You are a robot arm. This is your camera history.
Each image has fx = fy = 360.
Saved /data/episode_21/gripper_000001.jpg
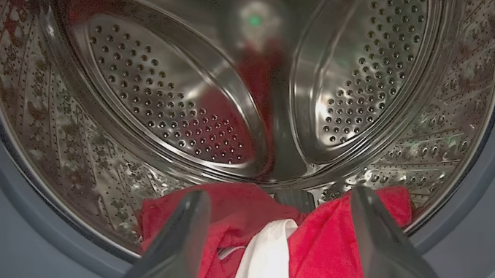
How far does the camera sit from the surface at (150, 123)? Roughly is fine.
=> 56 cm
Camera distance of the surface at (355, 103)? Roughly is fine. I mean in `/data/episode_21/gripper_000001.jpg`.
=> 50 cm
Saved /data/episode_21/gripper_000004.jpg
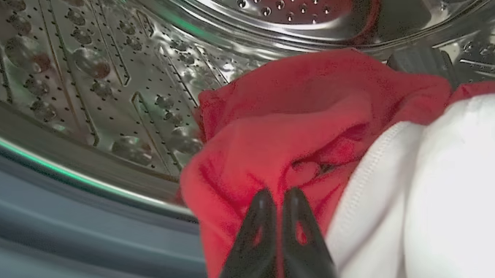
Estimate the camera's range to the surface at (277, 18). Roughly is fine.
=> 40 cm
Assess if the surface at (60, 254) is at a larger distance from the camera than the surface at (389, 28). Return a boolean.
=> false
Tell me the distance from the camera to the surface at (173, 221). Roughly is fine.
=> 15 cm
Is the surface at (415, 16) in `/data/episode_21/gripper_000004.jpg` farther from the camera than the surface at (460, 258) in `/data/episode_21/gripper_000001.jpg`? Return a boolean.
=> true
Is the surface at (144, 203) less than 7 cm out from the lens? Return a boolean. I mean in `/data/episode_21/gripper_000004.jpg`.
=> false
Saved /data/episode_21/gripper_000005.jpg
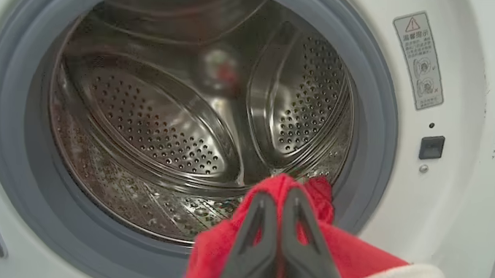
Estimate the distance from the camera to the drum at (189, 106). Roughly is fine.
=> 67 cm
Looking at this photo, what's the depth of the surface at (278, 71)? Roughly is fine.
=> 63 cm
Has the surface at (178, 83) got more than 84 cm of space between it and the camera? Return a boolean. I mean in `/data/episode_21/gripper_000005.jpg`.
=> false
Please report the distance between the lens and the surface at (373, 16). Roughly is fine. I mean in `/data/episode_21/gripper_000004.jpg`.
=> 37 cm
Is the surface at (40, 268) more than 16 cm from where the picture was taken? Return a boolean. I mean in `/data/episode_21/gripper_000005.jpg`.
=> true
